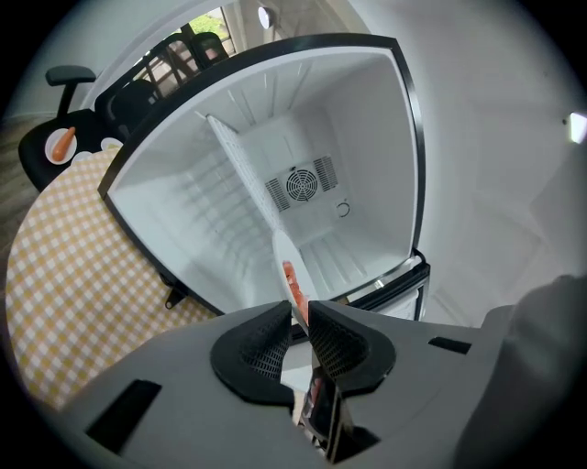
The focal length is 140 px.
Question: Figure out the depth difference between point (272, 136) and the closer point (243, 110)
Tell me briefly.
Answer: Point (272, 136) sits 4.9in further back.

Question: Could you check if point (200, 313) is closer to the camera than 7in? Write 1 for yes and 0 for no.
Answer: 0

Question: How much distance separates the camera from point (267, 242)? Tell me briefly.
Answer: 16.6in.

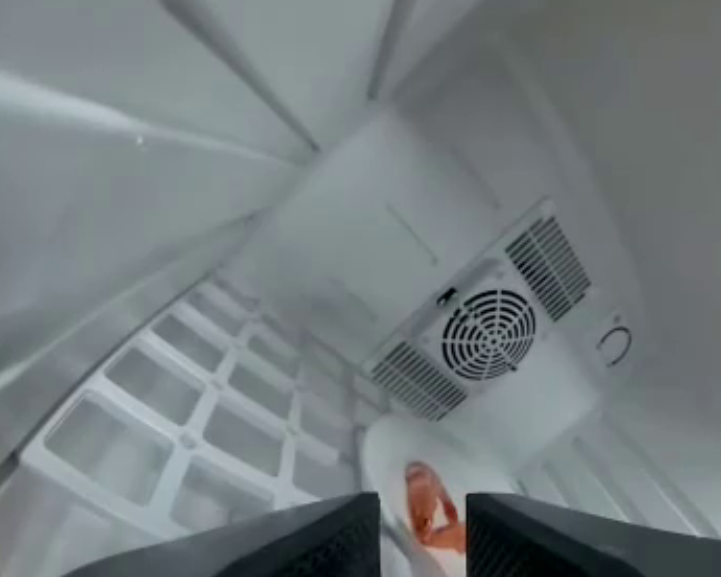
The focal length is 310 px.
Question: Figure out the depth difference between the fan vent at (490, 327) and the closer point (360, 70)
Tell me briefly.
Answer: The fan vent at (490, 327) sits 5.2in further back.

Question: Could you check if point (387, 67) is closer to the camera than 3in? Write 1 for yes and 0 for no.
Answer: 0

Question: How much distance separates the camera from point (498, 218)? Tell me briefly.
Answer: 8.2in.

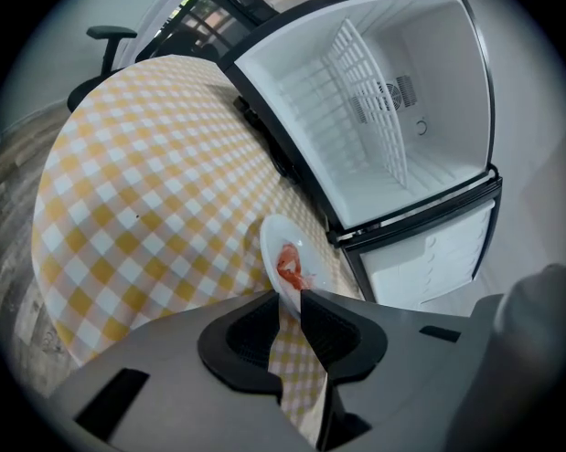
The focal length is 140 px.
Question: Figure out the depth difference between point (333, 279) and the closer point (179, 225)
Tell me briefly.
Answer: Point (333, 279) sits 7.0in further back.

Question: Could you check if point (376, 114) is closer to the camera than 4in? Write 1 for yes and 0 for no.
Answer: 0

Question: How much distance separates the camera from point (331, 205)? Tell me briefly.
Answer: 10.6in.

